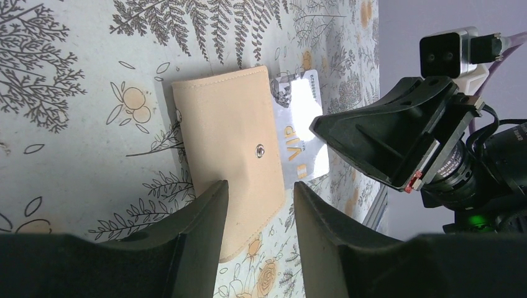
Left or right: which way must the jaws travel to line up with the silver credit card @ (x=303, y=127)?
Right.

